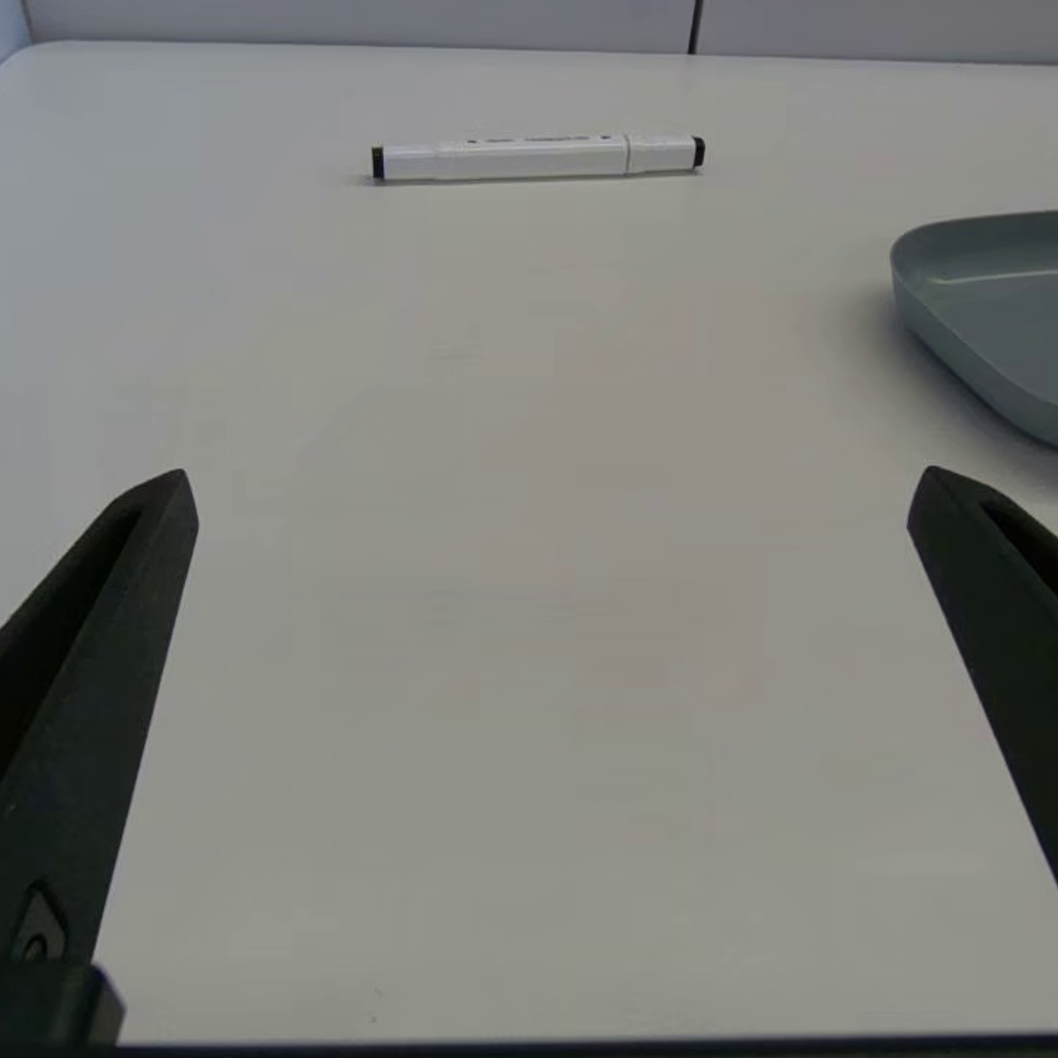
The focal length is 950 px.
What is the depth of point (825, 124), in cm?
49.3
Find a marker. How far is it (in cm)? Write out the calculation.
Pixel: (529, 156)
Opposite edges: (372, 161), (704, 152)
Span in the image = √((704 − 372)² + (161 − 152)²) = 332 px
Actual span ≈ 15.1 cm
Distance from the camera = focal length × actual span / span in the image = 950 × 15.1 / 332 = 43.2 cm
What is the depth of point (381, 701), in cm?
21.6
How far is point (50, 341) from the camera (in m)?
0.326
